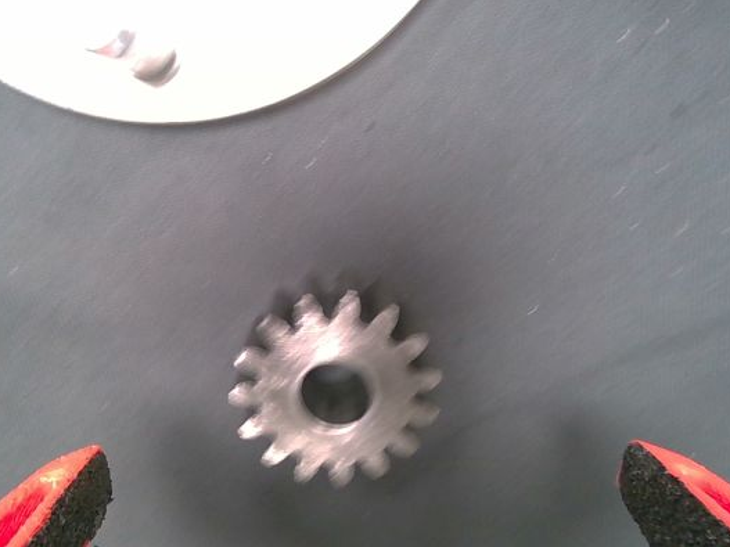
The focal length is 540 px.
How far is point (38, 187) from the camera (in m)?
0.120
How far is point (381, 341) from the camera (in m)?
0.105
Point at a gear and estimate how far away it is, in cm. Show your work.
Location: (349, 344)
Edges: (265, 344), (416, 440)
Span in pixels = √((416 − 265)² + (440 − 344)²) = 179 px
Physical span ≈ 3.8 cm
Depth = focal length × physical span ÷ span in pixels = 540 × 3.8 ÷ 179 = 11.5 cm
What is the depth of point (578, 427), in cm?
13.6
